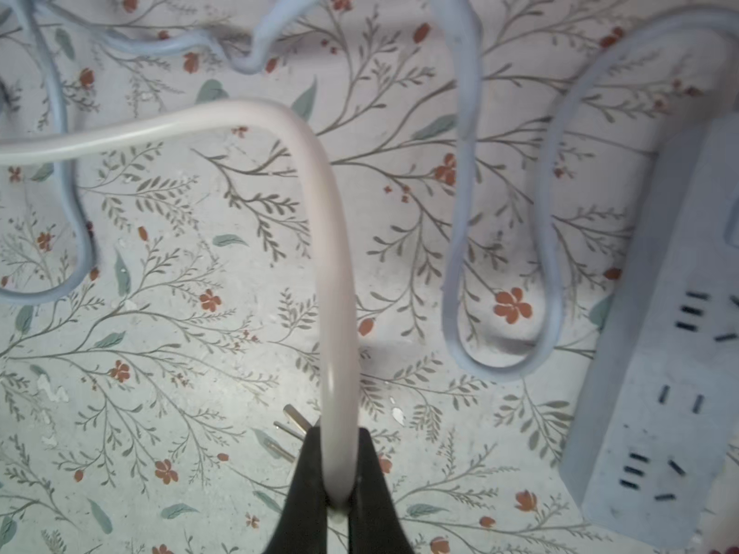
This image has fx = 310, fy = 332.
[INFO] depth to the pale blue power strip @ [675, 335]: 14.7 cm.
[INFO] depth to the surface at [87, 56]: 18.3 cm.
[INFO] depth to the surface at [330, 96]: 17.3 cm.
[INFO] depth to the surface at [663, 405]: 15.0 cm.
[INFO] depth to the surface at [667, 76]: 16.0 cm.
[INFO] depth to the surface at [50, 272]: 20.2 cm.
